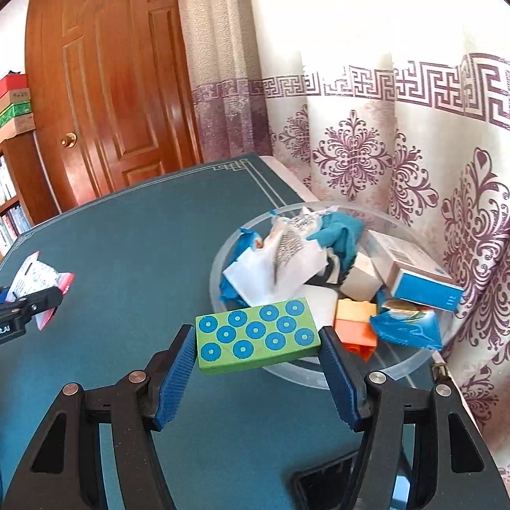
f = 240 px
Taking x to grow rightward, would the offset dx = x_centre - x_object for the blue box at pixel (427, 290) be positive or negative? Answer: Negative.
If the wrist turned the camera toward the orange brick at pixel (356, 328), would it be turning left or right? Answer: Right.
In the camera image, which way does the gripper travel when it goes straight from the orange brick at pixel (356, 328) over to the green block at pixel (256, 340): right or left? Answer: Left.
